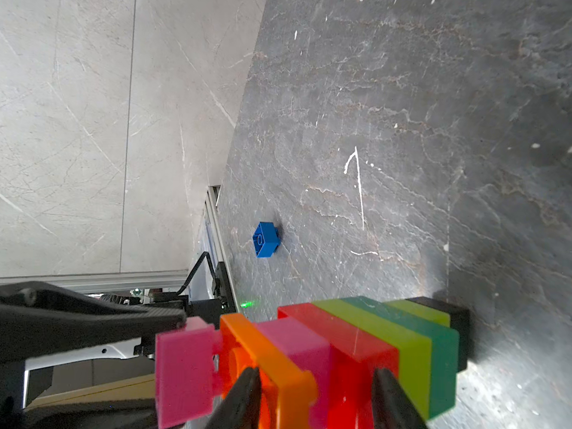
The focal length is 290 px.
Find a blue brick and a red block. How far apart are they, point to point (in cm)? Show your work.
Blue brick: at (265, 239), depth ≈ 36.0 cm
Red block: at (368, 349), depth ≈ 11.8 cm
Offset across the image ≈ 9.2 cm
Depth offset = 36.0 − 11.8 = 24.2 cm
Straight-line distance = √(offset across the image² + depth offset²) = √(9.2² + 24.2²) = 25.9 cm
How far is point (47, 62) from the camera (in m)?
0.462
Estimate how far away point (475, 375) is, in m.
0.161
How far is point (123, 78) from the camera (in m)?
0.516
